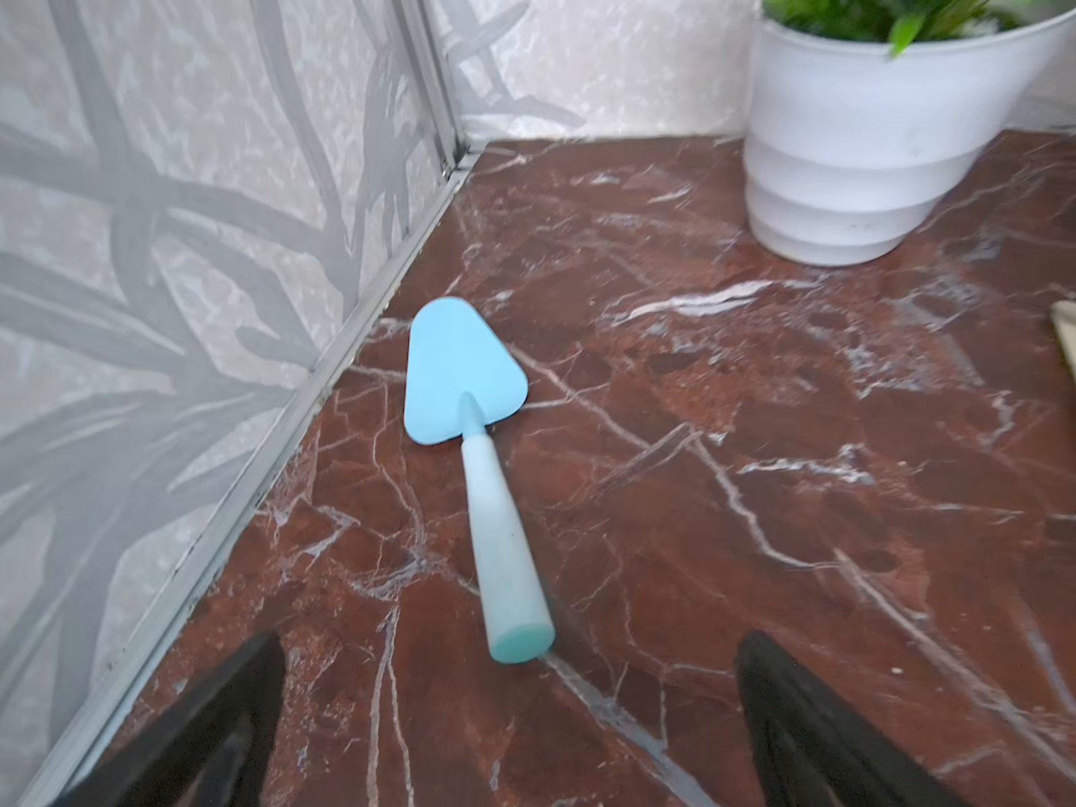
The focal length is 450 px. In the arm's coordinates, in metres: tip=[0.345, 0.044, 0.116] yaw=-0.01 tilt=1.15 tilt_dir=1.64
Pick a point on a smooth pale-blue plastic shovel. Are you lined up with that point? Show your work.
Smooth pale-blue plastic shovel: pixel (465, 370)
Spot straight below the gripper: (564, 716)
Offset right in the image: about -0.046 m
Offset up in the image: about 0.161 m
Image right, in the arm's axes = (cos(yaw), sin(yaw)) = (cos(-0.01), sin(-0.01)) = (1.000, -0.010)
Image up, in the arm's axes = (-sin(yaw), cos(yaw)) = (0.010, 1.000)
Move = offset right * image right + offset up * image up = -0.046 * (1.000, -0.010) + 0.161 * (0.010, 1.000) = (-0.044, 0.161) m
Target = tip + move = (0.345, 0.044) + (-0.044, 0.161) = (0.301, 0.205) m
Distance to move = sqrt((-0.044)^2 + 0.161^2) = 0.167 m
Lined up (within 0.02 m)? 0.167 >= 0.02, so no
